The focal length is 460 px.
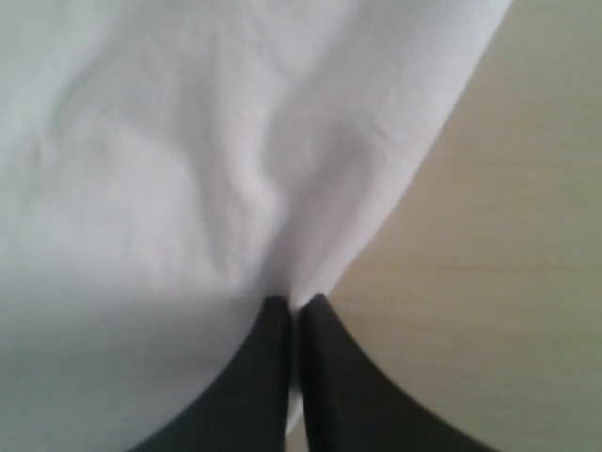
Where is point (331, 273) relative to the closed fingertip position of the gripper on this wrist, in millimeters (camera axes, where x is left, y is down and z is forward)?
(-7, -16, 2)

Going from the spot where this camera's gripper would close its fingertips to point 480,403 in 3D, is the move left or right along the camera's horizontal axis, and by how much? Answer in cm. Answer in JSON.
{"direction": "right", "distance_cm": 4.4}

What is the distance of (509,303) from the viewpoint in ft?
0.371

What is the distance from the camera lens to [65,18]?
0.130 metres

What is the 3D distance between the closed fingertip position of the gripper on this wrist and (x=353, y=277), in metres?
0.020

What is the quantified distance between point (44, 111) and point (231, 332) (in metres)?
0.082

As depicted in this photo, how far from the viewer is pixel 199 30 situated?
116mm

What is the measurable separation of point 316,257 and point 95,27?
0.087 metres

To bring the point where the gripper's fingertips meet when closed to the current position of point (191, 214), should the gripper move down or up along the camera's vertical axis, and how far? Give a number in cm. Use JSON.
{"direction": "up", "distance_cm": 3.2}

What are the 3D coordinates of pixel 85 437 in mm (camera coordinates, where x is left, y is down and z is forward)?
(66, 71, 145)

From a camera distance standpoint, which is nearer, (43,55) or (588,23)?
(588,23)

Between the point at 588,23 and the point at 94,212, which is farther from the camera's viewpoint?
the point at 94,212

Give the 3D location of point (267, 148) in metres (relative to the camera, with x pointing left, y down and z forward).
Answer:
(0.008, -0.015, 0.117)

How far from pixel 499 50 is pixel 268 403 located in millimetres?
90

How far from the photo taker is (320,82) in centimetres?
11.2

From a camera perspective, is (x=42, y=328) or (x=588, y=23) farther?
(x=42, y=328)

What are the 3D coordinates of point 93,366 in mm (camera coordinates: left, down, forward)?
(61, 47, 138)

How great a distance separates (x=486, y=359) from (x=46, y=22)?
14.9cm

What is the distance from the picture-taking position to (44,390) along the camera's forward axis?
5.60 inches

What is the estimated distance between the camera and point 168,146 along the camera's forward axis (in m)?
0.124

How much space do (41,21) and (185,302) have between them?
8.9cm

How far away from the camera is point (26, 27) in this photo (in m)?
0.133

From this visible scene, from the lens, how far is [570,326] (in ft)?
0.361

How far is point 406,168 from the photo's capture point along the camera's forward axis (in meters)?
0.114

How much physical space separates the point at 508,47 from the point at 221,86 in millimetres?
68
